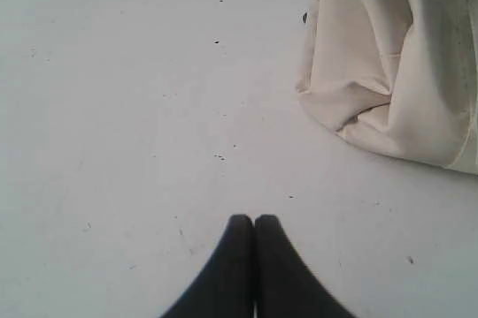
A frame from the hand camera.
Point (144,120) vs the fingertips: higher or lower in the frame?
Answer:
higher
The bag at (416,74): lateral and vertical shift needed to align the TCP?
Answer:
0.09 m to the right, 0.01 m up
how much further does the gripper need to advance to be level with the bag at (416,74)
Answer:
0.14 m
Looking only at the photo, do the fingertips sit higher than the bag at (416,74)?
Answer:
no
